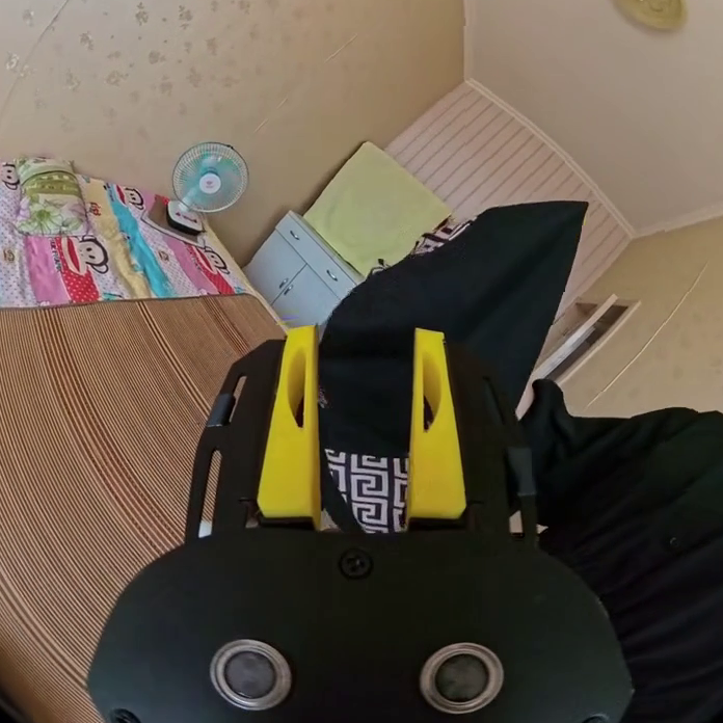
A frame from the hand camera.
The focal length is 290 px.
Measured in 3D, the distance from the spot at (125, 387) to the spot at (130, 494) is 0.27 metres.
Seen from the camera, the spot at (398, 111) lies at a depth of 1.95 metres.
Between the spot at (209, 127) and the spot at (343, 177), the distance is 1.30 metres.
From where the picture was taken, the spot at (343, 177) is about 2.14 metres away.
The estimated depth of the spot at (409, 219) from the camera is 2.09 metres.
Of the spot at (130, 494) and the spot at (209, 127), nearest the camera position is the spot at (130, 494).
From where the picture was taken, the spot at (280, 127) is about 1.40 metres away.
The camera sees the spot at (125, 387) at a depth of 0.58 metres.
